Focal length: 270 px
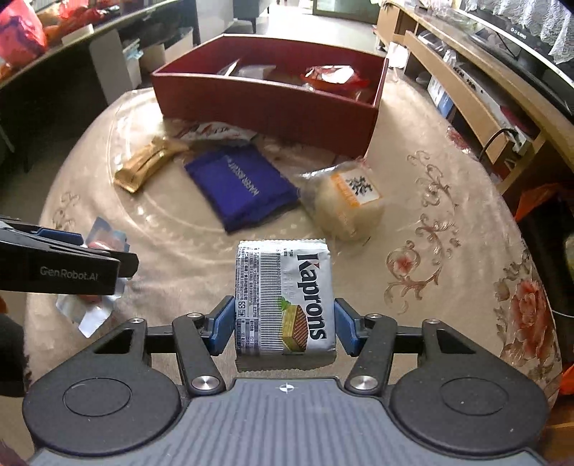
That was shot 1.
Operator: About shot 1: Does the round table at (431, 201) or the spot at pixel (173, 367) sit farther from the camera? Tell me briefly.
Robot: The round table at (431, 201) is the farther one.
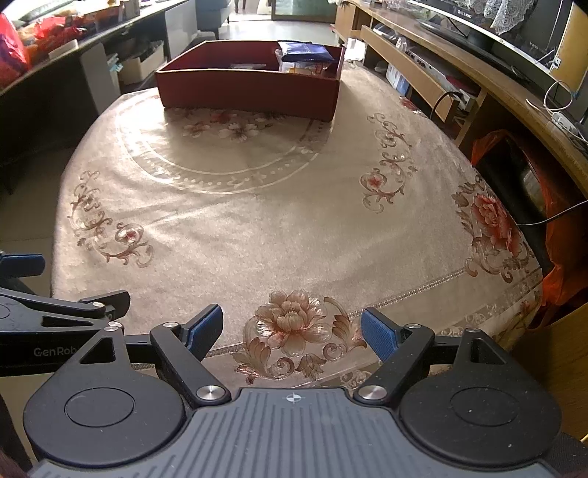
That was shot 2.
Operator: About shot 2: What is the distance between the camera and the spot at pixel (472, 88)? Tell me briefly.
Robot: 39.8 centimetres.
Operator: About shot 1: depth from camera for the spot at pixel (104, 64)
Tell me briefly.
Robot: Its depth is about 39.2 centimetres.
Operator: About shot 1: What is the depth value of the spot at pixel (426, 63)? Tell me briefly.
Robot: Somewhere near 52.9 centimetres.
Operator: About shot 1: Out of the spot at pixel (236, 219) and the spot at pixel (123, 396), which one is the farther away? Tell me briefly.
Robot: Looks like the spot at pixel (236, 219).
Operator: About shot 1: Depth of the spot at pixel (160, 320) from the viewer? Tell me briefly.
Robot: It's roughly 18.1 centimetres from the lens.
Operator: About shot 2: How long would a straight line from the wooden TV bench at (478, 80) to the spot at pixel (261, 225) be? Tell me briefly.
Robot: Around 44.1 centimetres.
